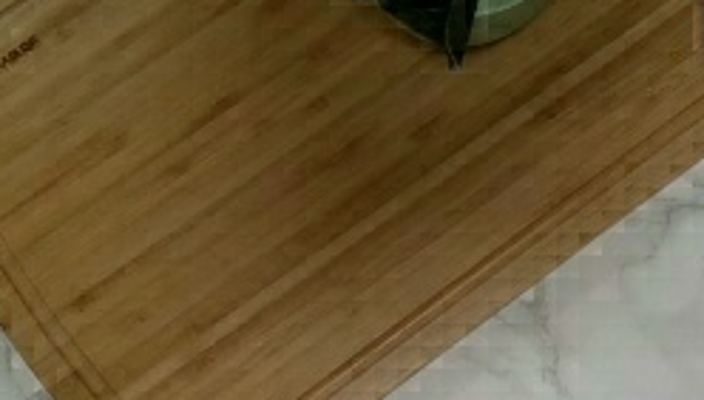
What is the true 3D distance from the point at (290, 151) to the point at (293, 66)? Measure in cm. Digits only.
4.5
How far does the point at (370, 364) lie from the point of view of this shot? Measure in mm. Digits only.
426
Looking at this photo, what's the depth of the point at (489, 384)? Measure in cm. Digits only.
43.2
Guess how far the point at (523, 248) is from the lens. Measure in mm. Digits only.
432
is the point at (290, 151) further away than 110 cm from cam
No
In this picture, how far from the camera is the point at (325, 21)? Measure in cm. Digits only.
46.1
